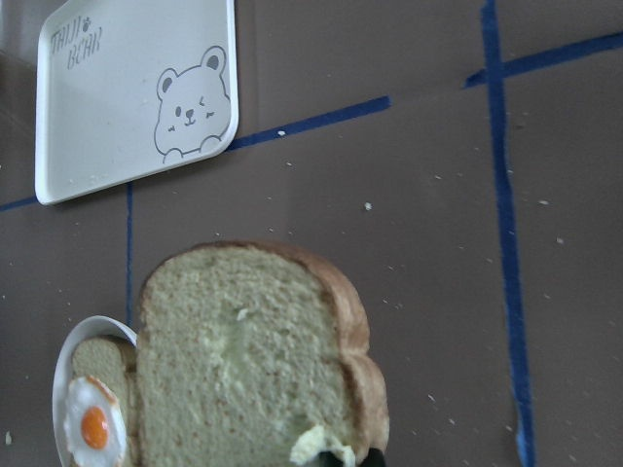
[INFO] depth separation the spot at pixel column 276, row 360 to the spot at pixel column 128, row 324 (mm): 338
[INFO] the spot at pixel column 25, row 112 distance from lens (mm): 671
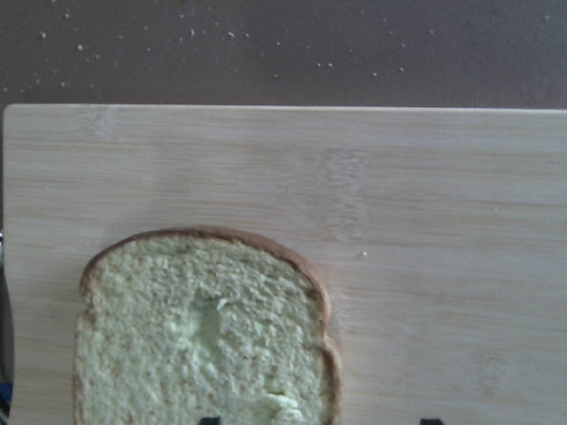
[INFO] the spot at pixel column 183, row 89 distance from lens (mm): 194
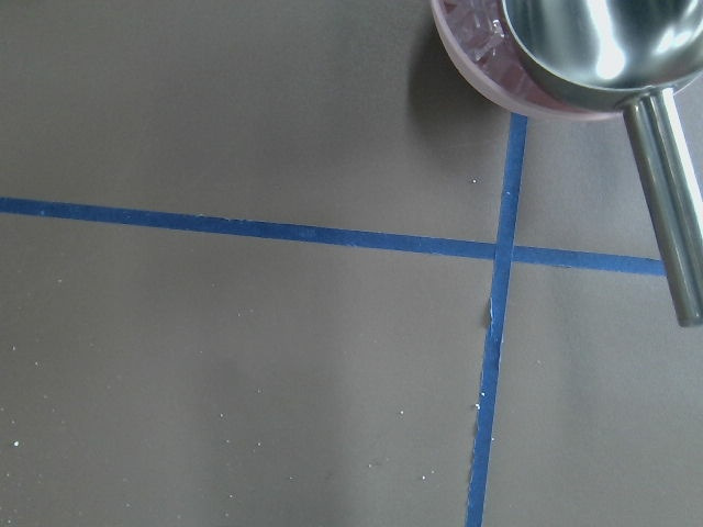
[INFO] the spot at pixel column 503, row 369 distance from lens (mm): 310
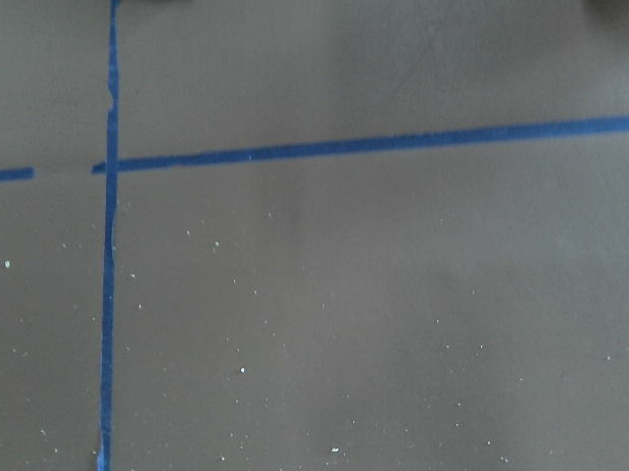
[INFO] the spot at pixel column 361, row 380 distance from lens (mm): 307
